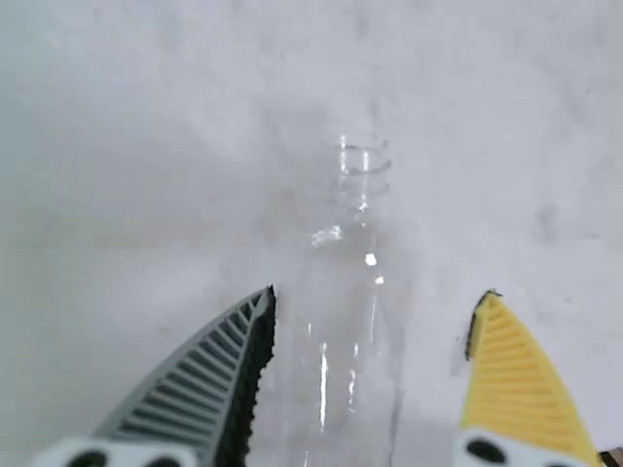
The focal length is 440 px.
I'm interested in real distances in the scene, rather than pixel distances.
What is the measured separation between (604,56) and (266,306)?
0.126 metres

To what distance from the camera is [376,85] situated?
13.4cm

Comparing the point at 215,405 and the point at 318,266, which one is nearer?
the point at 215,405

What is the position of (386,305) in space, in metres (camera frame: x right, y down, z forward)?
(0.027, 0.026, 0.161)

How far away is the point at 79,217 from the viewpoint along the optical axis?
5.71 inches

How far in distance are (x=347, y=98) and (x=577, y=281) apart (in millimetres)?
107

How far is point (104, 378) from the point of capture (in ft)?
0.549

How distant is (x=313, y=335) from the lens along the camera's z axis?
0.159 meters

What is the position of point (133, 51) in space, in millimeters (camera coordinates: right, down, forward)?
(-52, -53, 128)

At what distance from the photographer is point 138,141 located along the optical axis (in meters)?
0.137

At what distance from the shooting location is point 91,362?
16.4 centimetres

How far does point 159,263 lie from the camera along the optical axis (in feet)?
0.499

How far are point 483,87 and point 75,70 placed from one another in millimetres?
122

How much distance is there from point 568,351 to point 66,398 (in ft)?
0.639

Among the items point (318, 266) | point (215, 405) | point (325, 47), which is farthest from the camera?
point (318, 266)

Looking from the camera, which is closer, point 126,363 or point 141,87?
point 141,87

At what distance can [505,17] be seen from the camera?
0.423 ft
